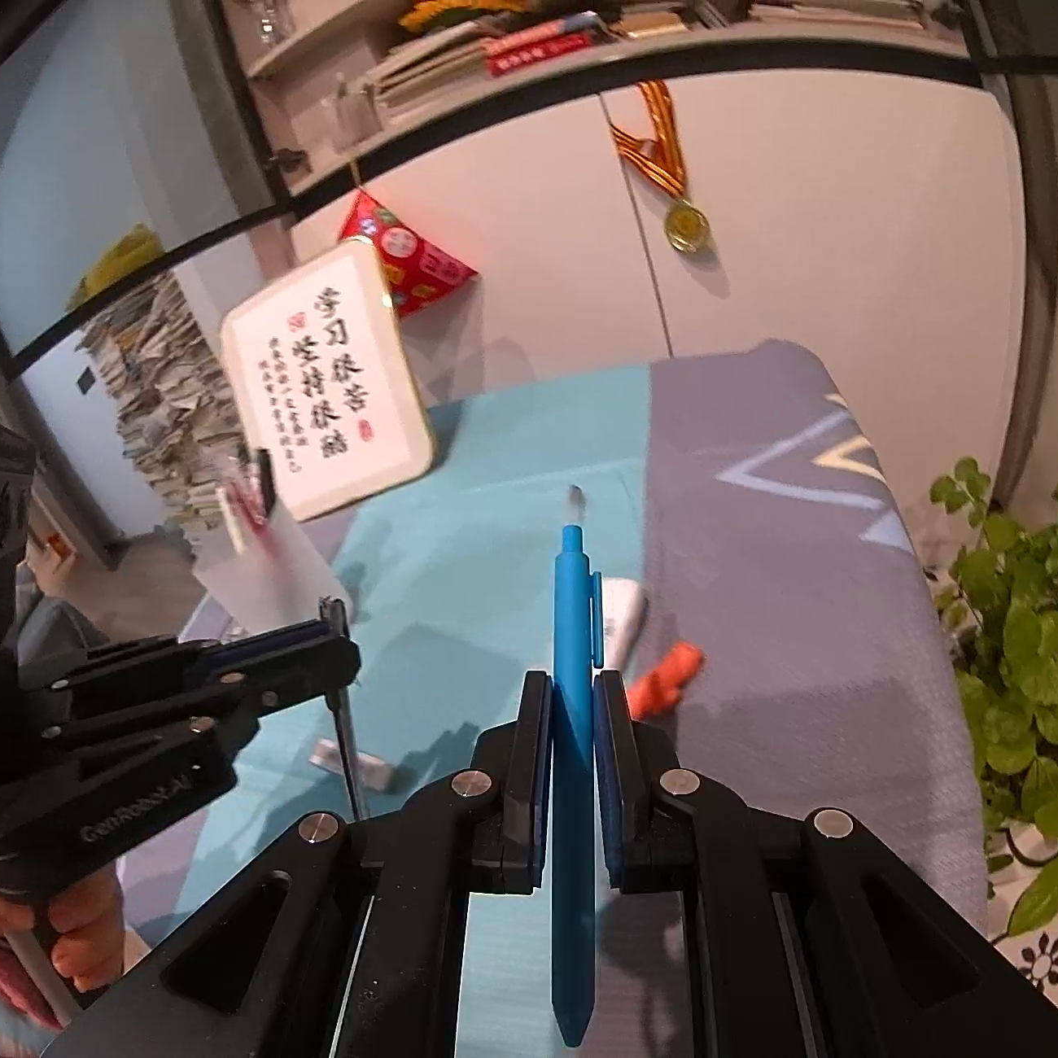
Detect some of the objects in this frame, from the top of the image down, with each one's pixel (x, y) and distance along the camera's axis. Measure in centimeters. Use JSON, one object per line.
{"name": "gold medal", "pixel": [687, 229], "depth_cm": 49.7}
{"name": "white framed calligraphy sign", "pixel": [315, 363], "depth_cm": 40.1}
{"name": "translucent pen holder", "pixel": [278, 578], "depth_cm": 26.2}
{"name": "white eraser", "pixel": [623, 599], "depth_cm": 24.3}
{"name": "orange-red object", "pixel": [657, 692], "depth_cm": 21.1}
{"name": "white eraser", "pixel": [376, 774], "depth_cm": 21.7}

